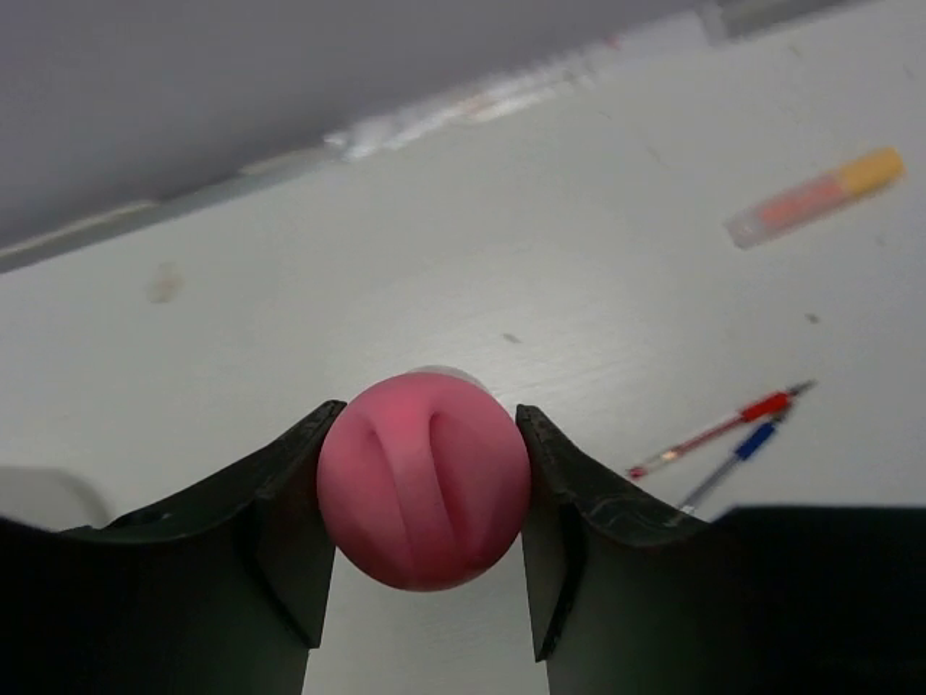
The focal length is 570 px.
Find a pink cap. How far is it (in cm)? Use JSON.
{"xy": [423, 464], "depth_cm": 10.1}
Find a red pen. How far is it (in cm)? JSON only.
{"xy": [776, 401], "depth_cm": 37.6}
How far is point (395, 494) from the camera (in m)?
0.10
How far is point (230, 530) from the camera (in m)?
0.07
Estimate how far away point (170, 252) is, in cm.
43.9
